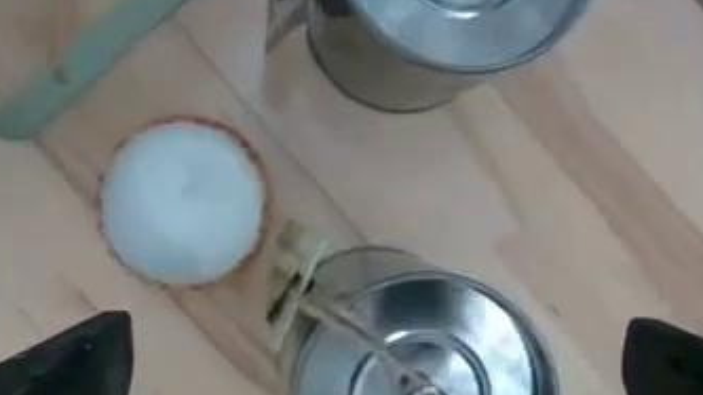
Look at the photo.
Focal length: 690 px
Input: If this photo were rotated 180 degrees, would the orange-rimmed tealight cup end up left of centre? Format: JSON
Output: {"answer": "no"}
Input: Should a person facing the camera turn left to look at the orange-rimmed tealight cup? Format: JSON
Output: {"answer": "no"}
